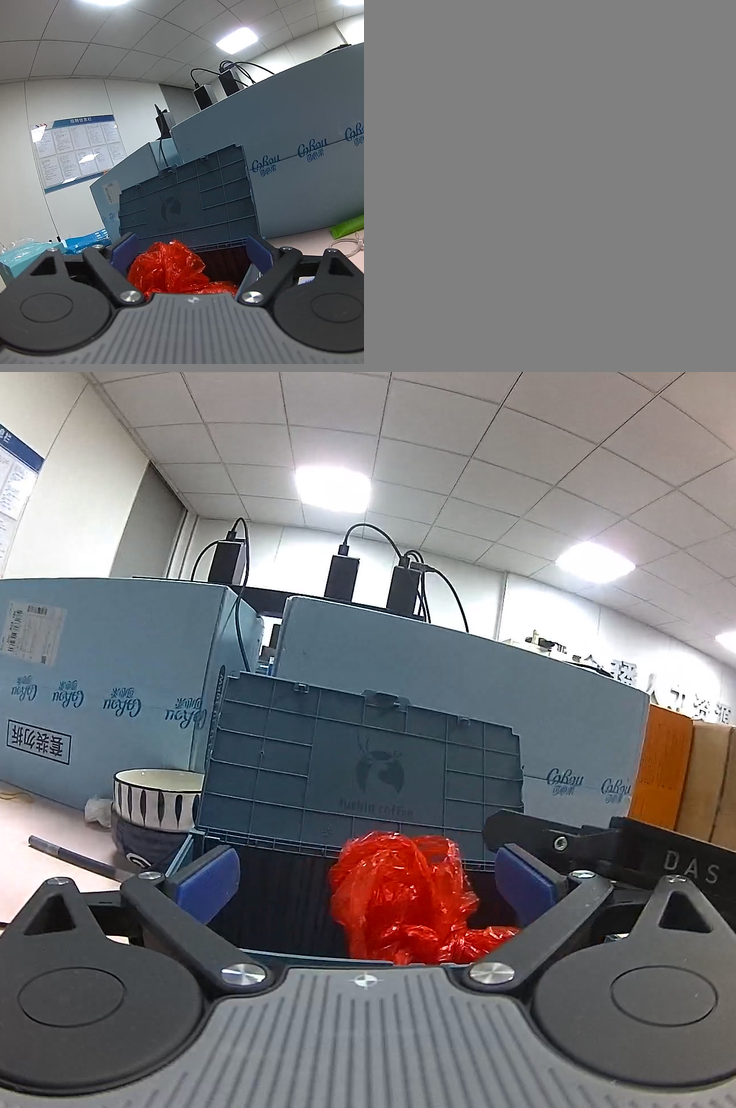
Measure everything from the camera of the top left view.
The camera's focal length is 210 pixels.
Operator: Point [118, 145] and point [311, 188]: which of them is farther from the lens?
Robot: point [118, 145]
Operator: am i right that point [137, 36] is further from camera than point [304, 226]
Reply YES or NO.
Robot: YES
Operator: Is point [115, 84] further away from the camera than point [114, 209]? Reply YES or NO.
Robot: YES
